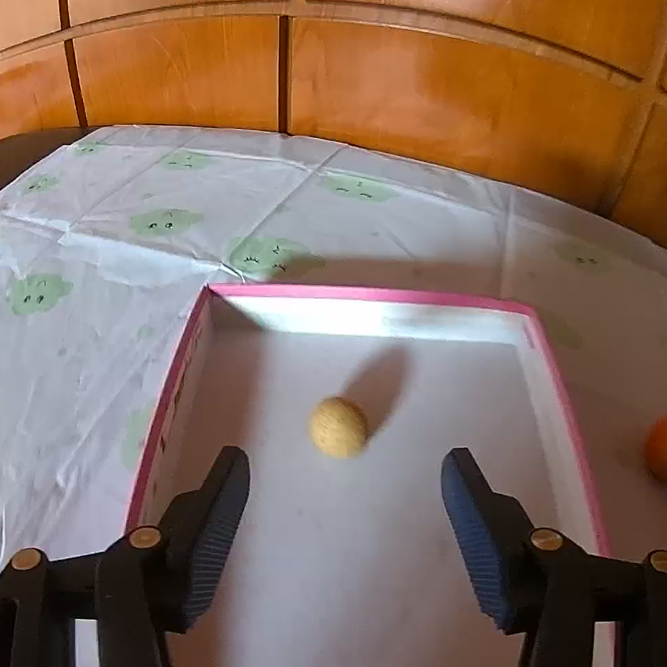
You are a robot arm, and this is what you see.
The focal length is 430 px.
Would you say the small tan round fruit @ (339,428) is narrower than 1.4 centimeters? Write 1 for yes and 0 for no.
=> 0
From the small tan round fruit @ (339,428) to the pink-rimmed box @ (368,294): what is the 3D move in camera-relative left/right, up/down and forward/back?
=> Right 2 centimeters; up 6 centimeters; forward 5 centimeters.
